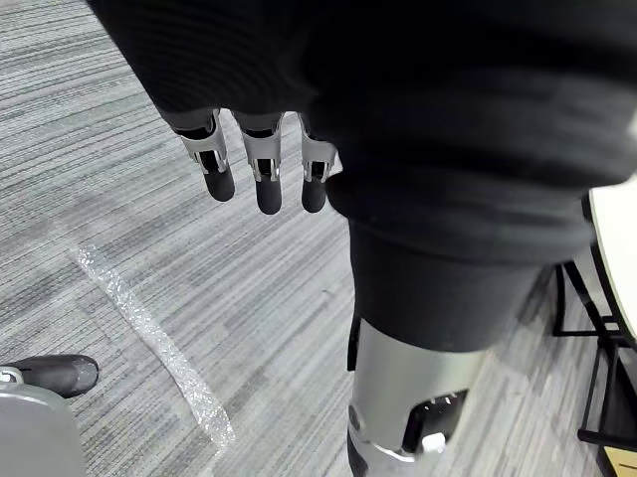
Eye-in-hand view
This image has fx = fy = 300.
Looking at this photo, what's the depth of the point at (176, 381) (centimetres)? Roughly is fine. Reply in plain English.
The point at (176, 381) is at a depth of 56 centimetres.
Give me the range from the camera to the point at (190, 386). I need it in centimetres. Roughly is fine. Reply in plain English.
The depth of the point at (190, 386) is 57 centimetres.
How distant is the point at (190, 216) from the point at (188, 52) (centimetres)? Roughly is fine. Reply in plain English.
A straight line from the point at (188, 52) to the point at (190, 216) would be 62 centimetres long.
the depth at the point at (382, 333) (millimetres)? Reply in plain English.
The point at (382, 333) is at a depth of 69 millimetres.
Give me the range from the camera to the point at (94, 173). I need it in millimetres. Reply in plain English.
The distance from the camera to the point at (94, 173) is 568 millimetres.
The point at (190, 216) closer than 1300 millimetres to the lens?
Yep.
